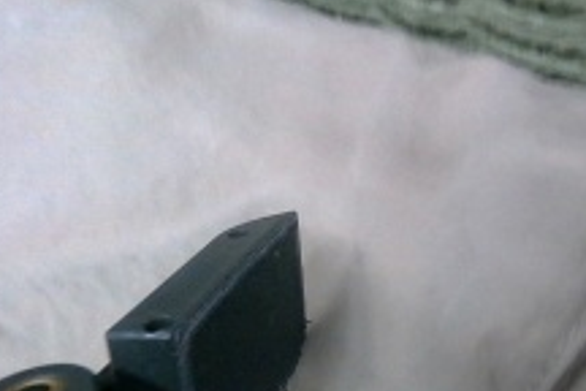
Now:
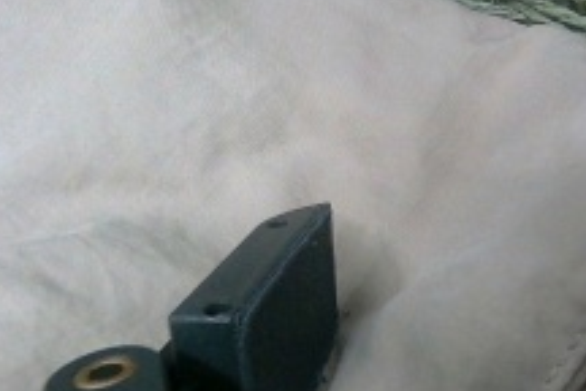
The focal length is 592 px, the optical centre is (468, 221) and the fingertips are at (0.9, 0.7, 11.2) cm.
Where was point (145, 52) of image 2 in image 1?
[115, 116]
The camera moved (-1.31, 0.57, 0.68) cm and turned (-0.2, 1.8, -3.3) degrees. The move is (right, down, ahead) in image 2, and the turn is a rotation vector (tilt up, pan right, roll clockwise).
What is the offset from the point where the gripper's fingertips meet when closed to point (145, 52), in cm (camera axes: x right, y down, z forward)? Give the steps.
In image 1: (115, 116)
Lens distortion: small
With the camera's turn undone = (115, 116) rotated by (0.2, -1.8, 3.3) degrees = (96, 91)
Parallax in x = 96 - 145 = -49 px
Pixels from centre = 96 - 468 = -372 px
Depth = (focal length * move right - pixels from centre * move ahead) / parallax = (592 * (-1.31) - (-372) * 0.68) / (-49) = (-775.52 - (-252.96)) / (-49) = -522.56 / (-49) = 10.7 cm
Right of the camera = (x - centre x) * depth / focal length = (145 - 468) * 10.7 / 592 = -5.8 cm
Down from the camera = (y - centre y) * depth / focal length = (52 - 221) * 10.7 / 592 = -3.1 cm
From the fingertips = (right, down, depth) - fingertips = (-5.8, -3.1, 10.7) - (0.9, 0.7, 11.2) = (-6.7, -3.8, -0.5) cm
Is that point where the fingertips would close? no
